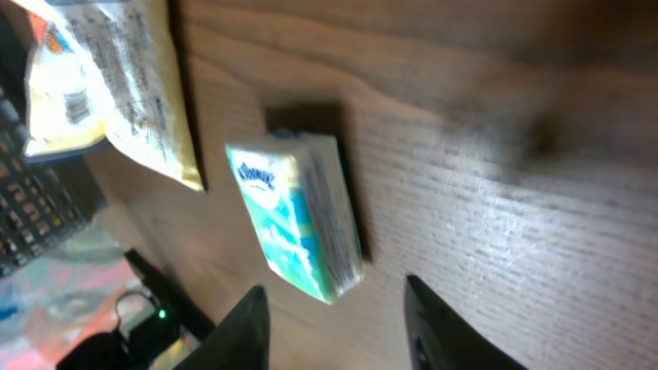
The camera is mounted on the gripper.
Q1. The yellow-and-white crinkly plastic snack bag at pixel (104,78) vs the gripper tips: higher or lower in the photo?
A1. higher

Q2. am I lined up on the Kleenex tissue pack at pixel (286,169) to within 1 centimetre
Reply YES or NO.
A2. NO

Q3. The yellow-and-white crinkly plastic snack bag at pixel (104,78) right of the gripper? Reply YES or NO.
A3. NO

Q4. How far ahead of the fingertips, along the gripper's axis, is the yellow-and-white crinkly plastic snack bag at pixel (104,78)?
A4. 9.0 centimetres

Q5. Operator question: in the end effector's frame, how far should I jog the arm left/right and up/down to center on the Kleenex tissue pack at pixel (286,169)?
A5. 1.4 centimetres to the left, then 2.6 centimetres up

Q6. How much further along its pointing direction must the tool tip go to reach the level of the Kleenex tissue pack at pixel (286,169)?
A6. 4.0 centimetres

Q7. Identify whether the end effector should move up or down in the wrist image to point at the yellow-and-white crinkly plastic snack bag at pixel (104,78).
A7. up

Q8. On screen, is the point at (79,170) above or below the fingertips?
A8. above

